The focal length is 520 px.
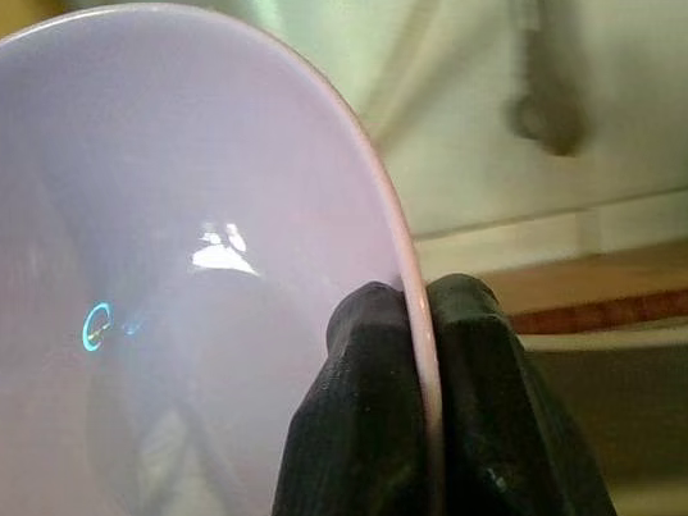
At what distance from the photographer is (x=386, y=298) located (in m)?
0.077

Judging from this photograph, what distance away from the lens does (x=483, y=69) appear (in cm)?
33.0

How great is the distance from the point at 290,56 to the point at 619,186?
0.332 meters

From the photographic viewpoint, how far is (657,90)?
1.047 ft

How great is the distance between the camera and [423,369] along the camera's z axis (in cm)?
6.6

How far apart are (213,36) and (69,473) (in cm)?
11.6

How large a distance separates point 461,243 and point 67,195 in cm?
29.5

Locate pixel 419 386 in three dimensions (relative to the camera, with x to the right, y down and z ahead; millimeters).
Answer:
(10, 16, 65)

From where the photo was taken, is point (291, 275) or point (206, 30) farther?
point (291, 275)

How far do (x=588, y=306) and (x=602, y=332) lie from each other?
2.0 cm

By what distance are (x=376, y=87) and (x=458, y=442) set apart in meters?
0.320

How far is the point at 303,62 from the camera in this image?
8.4 centimetres

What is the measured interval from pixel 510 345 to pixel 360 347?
0.020 m

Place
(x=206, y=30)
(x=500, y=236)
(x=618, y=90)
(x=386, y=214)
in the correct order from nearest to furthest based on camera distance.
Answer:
(x=386, y=214) < (x=206, y=30) < (x=618, y=90) < (x=500, y=236)

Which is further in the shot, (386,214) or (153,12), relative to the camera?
(153,12)

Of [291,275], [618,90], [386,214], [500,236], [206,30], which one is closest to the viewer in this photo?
[386,214]

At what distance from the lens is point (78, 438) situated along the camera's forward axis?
0.455 ft

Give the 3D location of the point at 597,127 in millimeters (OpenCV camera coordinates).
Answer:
(171, -88, 334)

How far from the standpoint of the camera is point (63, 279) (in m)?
0.142

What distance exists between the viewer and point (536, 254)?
37.7cm

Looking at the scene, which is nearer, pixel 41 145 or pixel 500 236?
pixel 41 145

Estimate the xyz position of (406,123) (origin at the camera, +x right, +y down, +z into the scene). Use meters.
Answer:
(0.044, -0.093, 0.353)

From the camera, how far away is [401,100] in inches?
13.68
